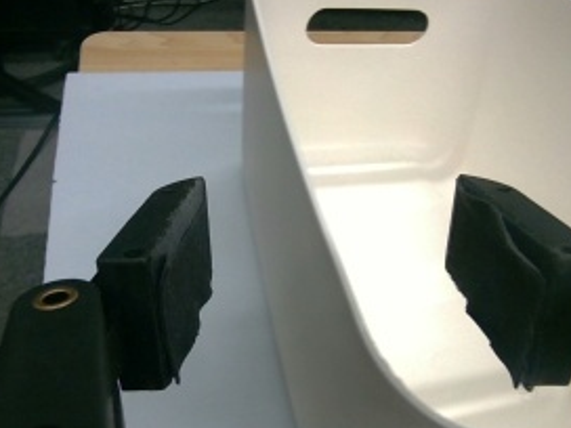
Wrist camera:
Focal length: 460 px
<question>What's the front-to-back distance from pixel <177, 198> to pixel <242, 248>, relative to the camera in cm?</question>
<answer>20.4</answer>
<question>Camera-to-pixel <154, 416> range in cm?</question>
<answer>23.3</answer>
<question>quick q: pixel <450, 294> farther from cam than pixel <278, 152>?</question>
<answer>Yes</answer>
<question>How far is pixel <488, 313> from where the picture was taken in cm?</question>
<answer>9.0</answer>
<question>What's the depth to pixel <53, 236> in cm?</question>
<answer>29.4</answer>
